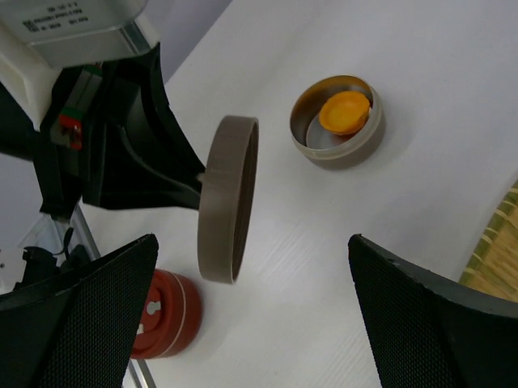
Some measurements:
In gripper-forward terms, how far away is the brown lid from the tips? Give it in cm. No need to be exact.
Answer: 3
how far do the fingers have to go forward to get to the food
Give it in cm. No need to be exact.
Answer: 26
Which way is the brown lid from the fingertips, left or right, and how far? Give it in cm. No need to be exact.
Answer: left: 1
From the jaws, how far left or right is the food? Give it in cm. No need to be exact.
Answer: right: 11
